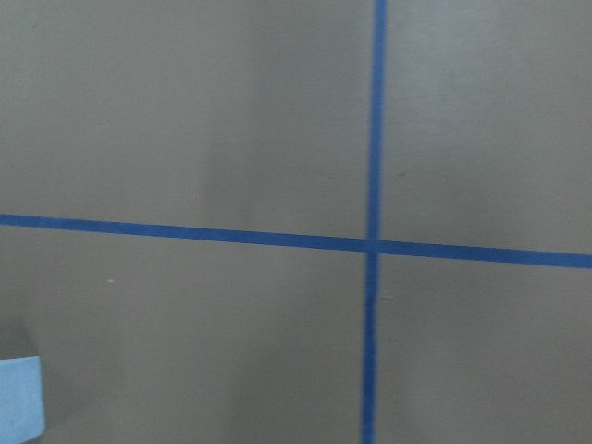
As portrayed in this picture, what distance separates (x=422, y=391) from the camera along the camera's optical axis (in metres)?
0.320

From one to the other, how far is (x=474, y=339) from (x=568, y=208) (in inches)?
4.72

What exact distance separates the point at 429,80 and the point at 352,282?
175mm

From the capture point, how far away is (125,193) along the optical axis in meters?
0.381

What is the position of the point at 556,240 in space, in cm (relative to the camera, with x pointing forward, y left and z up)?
(31.6, -19.3, -1.5)

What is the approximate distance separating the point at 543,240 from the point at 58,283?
405 millimetres

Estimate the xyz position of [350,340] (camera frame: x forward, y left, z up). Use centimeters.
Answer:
(33.4, -4.2, -9.4)

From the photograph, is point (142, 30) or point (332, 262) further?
point (142, 30)

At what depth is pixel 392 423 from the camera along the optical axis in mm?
321

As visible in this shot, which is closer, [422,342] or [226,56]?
[422,342]

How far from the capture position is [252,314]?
34.9cm

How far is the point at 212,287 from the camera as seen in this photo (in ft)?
1.174

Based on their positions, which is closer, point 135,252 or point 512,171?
point 512,171

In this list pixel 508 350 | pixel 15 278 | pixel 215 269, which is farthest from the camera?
pixel 15 278

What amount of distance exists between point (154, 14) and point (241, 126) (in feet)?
0.467

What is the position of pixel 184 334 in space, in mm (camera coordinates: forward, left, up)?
(357, 93, -95)

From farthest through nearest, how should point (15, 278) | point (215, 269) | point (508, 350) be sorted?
point (15, 278) > point (215, 269) > point (508, 350)

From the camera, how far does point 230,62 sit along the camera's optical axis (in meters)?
0.379

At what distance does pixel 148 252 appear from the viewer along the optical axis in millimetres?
371

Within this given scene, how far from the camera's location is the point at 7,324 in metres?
0.387

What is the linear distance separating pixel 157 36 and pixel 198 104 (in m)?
0.079

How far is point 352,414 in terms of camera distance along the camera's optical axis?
0.327 metres

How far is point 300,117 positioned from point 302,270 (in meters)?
0.130
